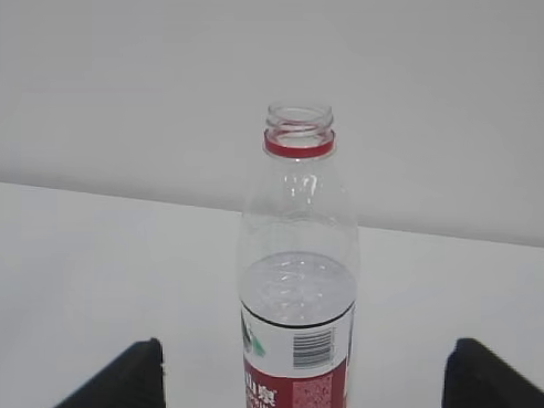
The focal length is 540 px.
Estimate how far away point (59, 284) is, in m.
0.489
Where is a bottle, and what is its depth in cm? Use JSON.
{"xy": [297, 243], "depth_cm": 25.2}
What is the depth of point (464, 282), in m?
0.501
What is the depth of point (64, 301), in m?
0.471
